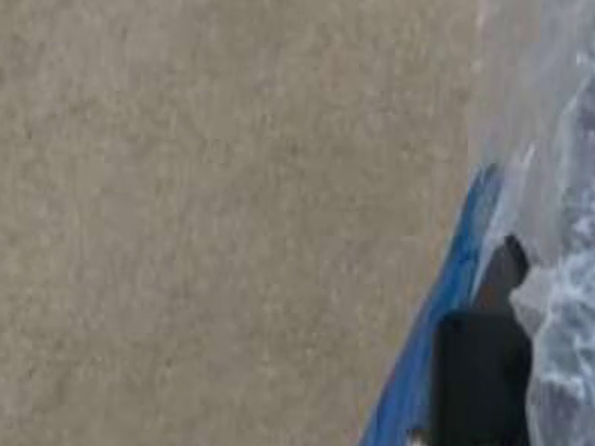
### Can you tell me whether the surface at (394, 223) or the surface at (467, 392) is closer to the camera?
the surface at (467, 392)

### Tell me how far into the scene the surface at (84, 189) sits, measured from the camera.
0.455 m

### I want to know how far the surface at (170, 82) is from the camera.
0.478 m

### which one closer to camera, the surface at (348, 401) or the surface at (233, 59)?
the surface at (348, 401)

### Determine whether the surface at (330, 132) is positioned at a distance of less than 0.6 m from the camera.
yes

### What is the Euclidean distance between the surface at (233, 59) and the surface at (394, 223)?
0.128 m

